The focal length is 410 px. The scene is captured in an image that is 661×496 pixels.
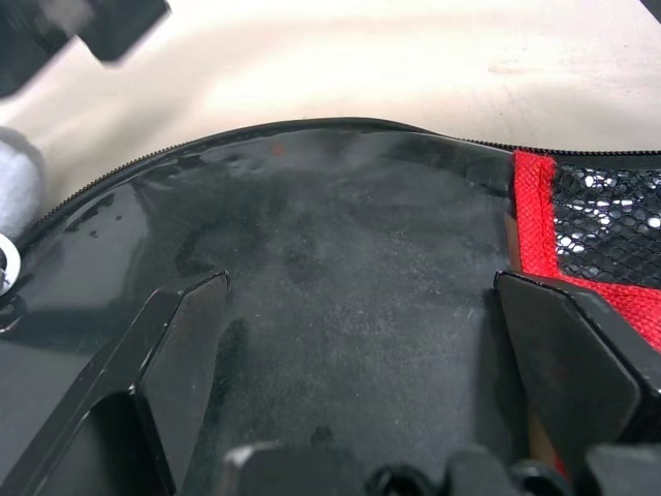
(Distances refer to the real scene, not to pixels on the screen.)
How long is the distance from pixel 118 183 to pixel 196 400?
4.15 inches

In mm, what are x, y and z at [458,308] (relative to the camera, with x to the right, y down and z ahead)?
(33, 15, 106)

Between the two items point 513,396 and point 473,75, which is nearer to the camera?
point 513,396

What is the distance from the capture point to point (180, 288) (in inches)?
3.19

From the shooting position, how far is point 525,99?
0.17 meters

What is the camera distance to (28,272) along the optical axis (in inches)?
5.01

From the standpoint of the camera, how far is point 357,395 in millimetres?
97

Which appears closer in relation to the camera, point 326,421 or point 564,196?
point 326,421

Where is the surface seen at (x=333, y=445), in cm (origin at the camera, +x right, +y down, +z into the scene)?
(0.1, 4.2, 8.7)

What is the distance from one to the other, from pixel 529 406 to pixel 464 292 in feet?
0.10

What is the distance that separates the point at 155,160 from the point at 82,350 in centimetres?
7.6

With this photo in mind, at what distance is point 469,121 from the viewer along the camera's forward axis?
0.17 meters

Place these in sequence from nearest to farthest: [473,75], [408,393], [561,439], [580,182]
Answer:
[561,439]
[408,393]
[580,182]
[473,75]

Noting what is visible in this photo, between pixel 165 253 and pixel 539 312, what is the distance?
11.0 centimetres

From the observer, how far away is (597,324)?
0.224ft

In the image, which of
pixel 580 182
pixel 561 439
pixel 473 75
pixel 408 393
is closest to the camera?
pixel 561 439

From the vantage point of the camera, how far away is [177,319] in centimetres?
7.1

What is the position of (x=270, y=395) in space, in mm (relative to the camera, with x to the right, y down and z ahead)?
(-14, 34, 97)

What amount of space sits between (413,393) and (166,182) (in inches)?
4.41

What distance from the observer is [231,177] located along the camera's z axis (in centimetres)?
14.5

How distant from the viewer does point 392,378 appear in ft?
0.32

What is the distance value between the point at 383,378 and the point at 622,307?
0.06 m

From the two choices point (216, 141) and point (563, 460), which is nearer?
point (563, 460)
